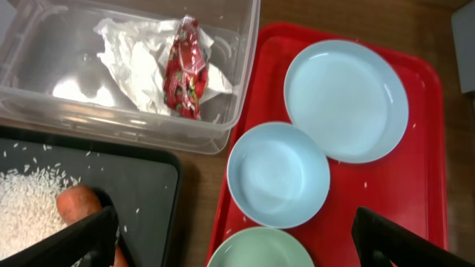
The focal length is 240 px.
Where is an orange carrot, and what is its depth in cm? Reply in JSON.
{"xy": [78, 204], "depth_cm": 25.1}
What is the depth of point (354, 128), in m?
0.35
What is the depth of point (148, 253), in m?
0.28
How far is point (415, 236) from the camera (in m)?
0.07
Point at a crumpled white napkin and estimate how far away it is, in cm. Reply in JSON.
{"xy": [130, 51], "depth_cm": 29.5}
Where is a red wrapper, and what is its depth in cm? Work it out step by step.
Position in the image: (185, 70)
Opposite edges: (168, 62), (206, 71)
Size in the image = √((206 - 168)² + (71 - 62)²) = 39 px
Actual size ≈ 4.9 cm
Distance = focal length · actual size / size in the image = 240 · 4.9 / 39 = 30.2 cm
